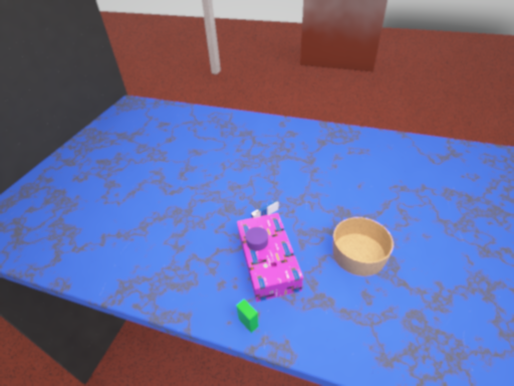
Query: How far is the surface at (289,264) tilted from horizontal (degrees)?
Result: 0
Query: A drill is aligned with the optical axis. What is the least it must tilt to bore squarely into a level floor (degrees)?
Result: 47
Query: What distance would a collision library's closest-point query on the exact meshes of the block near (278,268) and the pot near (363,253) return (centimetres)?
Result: 9
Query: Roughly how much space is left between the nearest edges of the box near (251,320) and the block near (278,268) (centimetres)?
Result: 3
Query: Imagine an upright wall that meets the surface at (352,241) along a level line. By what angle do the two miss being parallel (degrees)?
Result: 90
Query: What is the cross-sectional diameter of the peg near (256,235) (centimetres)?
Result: 5
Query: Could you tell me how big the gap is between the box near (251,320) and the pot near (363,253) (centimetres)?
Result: 20
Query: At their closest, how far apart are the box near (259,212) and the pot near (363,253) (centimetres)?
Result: 16
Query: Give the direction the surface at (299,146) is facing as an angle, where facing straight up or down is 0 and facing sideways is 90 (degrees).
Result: 0
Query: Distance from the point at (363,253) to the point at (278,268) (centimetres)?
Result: 20
